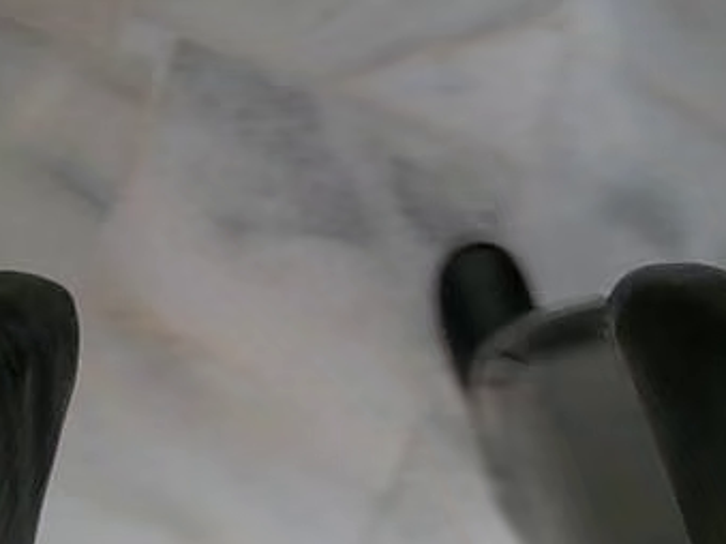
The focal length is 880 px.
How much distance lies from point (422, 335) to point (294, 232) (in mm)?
119

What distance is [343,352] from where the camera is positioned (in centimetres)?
64.0

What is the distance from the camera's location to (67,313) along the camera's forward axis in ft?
0.323

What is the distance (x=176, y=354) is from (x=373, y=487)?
176 mm

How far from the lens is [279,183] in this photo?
624mm

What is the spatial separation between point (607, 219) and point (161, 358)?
0.336m

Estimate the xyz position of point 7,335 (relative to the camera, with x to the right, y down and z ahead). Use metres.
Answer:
(-0.035, 0.006, 0.083)

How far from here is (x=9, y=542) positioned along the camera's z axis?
75 millimetres

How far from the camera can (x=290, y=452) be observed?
651 mm

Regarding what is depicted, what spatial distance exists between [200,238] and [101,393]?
0.141 m

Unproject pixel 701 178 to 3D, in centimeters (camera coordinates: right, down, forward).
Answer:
(23.1, -6.4, 61.7)

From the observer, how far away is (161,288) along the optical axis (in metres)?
0.637

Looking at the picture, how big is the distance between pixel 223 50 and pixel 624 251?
315mm

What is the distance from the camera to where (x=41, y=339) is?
89mm

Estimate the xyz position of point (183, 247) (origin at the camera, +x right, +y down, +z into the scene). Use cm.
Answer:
(-13.2, -1.8, 63.2)

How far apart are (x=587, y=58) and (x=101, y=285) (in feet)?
1.255

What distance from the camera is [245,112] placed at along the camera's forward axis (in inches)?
24.27

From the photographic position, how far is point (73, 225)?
0.632m
